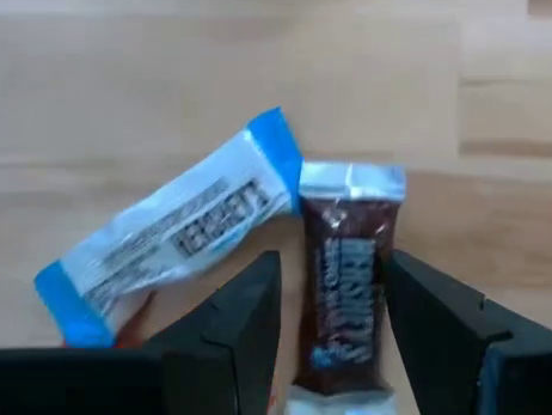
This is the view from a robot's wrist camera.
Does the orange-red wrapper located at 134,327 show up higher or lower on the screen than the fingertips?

Lower.

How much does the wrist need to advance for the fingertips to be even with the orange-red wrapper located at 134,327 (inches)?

0.4 inches.

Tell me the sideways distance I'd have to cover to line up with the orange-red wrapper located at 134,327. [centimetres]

Left 6.6 centimetres.

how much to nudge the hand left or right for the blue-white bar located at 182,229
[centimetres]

Left 4.8 centimetres.

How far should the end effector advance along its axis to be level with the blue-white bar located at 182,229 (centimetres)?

1.4 centimetres.

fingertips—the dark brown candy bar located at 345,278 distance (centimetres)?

0.4 centimetres.

